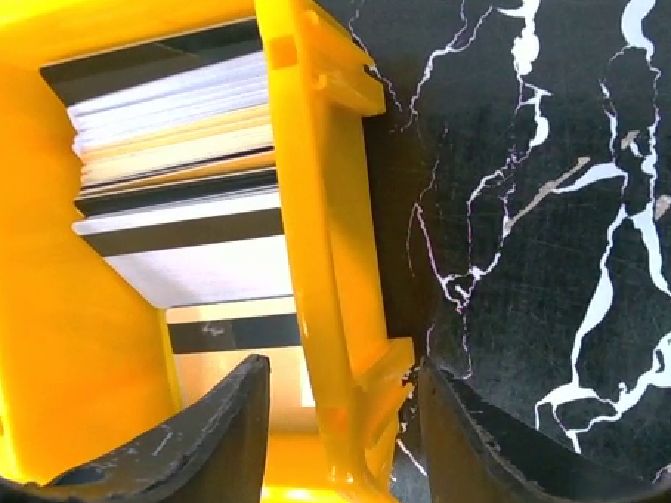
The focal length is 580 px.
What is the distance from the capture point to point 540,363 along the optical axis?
19.6 centimetres

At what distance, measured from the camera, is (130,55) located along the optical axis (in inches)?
7.13

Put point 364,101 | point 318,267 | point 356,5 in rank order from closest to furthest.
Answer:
point 318,267, point 364,101, point 356,5

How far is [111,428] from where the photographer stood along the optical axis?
0.686 ft

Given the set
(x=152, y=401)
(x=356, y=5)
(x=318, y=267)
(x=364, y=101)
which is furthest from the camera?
(x=152, y=401)

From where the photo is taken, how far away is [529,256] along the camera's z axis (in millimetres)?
194

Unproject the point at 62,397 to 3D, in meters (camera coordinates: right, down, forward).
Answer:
(-0.091, 0.049, 0.192)

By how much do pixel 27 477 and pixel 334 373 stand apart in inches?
4.38

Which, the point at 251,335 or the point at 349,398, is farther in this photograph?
the point at 251,335

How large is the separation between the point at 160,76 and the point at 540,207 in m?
0.128

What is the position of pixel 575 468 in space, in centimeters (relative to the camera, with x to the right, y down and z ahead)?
(3.2, 2.9, 7.4)

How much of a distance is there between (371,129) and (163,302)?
10.3 cm

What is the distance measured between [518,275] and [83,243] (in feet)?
0.495

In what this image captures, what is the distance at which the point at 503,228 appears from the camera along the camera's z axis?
0.197 meters

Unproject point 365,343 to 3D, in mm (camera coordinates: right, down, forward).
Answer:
(10, 30, 184)

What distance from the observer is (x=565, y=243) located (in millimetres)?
190

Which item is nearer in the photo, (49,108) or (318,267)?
(318,267)

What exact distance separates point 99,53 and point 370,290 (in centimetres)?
11.3

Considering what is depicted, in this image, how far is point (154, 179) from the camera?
7.48 inches

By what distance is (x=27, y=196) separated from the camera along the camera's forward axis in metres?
0.188

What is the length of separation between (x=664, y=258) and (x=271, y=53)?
13.5 cm

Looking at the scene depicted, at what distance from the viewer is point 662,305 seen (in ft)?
0.595
